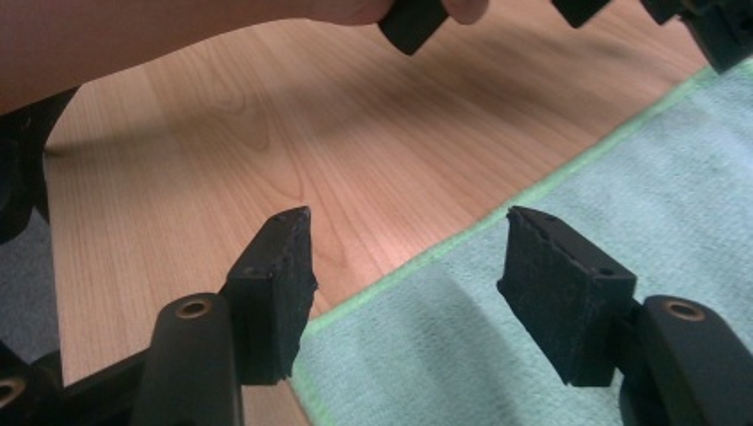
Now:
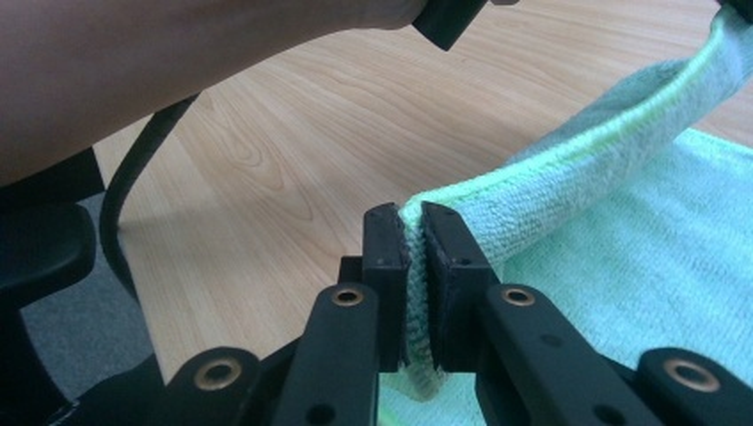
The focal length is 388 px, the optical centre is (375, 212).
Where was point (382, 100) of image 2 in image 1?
hidden
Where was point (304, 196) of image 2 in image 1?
[295, 162]
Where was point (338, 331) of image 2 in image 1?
on the gripper
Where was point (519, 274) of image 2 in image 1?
hidden
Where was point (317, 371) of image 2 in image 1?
on the gripper
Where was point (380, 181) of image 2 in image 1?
[399, 153]
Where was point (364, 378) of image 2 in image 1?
on the gripper
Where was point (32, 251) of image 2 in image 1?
out of view
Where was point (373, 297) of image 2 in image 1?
on the gripper
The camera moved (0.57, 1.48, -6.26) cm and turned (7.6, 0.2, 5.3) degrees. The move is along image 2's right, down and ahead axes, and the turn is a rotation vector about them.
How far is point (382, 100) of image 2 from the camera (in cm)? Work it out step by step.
In image 1: hidden, so can't triangulate
Depth by eye ≈ 32.2 cm
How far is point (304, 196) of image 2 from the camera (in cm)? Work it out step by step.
In image 1: (295, 162)
Lens distortion: small
With the camera's turn undone = (295, 162) rotated by (-7.6, -0.2, -5.3) degrees = (292, 221)
Shift in y = 221 − 196 = 25 px
Pixels from centre = 221 − 212 = 9 px
Depth = (focal length × move down − pixels from centre × move ahead) ÷ shift = (388 × 1.48 − 9 × (-6.26)) ÷ 25 = (574.24 − (-56.34)) ÷ 25 = 630.58 ÷ 25 = 25.2 cm
